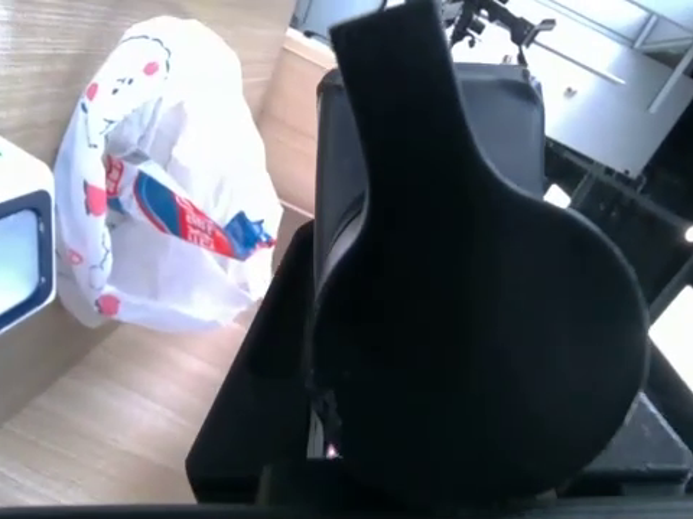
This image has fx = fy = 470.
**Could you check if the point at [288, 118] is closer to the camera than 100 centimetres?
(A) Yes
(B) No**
(A)

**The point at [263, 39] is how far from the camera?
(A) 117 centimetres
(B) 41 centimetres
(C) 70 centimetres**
(C)

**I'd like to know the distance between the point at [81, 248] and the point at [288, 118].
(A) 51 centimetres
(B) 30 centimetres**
(A)

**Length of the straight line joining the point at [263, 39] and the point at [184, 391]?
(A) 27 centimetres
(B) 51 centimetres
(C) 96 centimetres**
(B)

